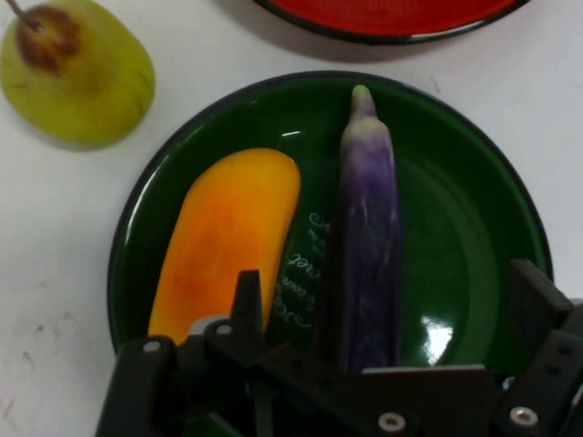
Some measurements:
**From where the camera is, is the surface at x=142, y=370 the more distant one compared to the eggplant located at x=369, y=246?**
no

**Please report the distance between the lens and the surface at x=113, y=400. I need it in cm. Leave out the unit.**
10.8

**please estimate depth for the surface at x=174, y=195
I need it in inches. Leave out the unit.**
11.4

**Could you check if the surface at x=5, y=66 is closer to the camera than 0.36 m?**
yes

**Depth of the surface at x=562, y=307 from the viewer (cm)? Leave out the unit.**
14.2

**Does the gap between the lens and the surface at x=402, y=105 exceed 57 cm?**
no

